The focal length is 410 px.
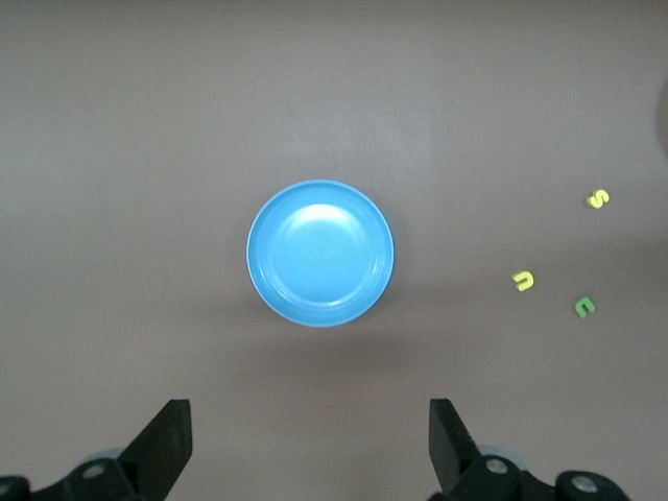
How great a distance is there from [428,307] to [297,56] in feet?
1.27

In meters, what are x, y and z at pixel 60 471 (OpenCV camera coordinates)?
(-0.421, 0.328, 0.610)

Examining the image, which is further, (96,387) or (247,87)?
(96,387)

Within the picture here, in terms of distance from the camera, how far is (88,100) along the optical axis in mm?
550

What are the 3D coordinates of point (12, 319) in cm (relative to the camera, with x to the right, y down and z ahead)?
(-47.5, 9.5, 58.6)

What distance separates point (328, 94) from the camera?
0.55 metres

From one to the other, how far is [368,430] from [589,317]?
0.36m

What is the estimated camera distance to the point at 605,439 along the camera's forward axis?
0.59 m

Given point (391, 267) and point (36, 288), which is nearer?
point (391, 267)

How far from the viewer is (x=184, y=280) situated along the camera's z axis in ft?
1.89

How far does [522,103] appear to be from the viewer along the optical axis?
0.54 metres

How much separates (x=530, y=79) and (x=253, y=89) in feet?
1.23

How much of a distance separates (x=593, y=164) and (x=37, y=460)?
918 mm

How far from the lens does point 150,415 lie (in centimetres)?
59.8

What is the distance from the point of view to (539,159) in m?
0.55

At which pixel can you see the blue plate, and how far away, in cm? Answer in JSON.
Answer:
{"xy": [319, 255], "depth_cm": 56.3}

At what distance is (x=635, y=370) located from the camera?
58.0cm
